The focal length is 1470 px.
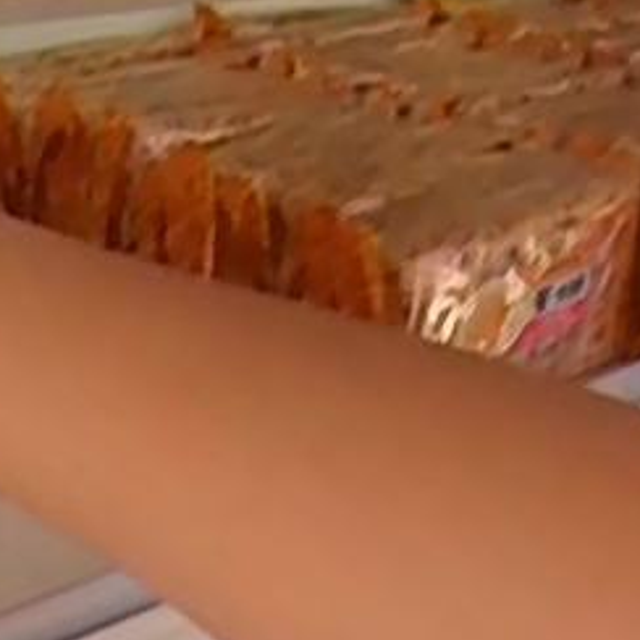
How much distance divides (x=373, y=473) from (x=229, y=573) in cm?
3.9

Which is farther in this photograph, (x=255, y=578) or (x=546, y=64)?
(x=546, y=64)

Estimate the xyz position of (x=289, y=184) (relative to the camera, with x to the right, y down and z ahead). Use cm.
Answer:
(-1.0, -4.6, 50.2)

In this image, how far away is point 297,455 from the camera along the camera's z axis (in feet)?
1.007

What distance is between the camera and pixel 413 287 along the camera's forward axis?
44.1cm

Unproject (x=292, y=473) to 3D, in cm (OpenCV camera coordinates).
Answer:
(-0.6, 3.2, 30.6)

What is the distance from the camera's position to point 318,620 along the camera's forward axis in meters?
0.308

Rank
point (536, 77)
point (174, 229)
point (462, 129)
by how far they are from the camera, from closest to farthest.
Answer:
point (174, 229) → point (462, 129) → point (536, 77)

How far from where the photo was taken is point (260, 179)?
1.644ft

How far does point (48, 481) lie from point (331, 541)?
6.6 cm

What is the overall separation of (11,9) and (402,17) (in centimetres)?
19.9

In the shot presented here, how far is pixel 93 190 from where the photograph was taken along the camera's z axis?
1.781ft

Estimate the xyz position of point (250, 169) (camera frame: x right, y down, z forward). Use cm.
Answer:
(-2.5, -5.3, 51.7)

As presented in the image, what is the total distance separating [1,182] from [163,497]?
1.001 ft

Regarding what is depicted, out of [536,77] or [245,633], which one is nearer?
[245,633]

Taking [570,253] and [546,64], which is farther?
[546,64]

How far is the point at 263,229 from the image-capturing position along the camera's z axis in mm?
493

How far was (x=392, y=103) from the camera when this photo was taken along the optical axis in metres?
0.598

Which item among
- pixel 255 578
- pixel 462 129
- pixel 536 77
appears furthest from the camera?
pixel 536 77

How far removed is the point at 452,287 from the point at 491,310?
0.021 metres

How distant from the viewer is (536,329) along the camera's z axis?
484mm

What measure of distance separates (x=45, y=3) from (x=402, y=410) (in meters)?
0.496

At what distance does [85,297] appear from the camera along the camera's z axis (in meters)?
0.323
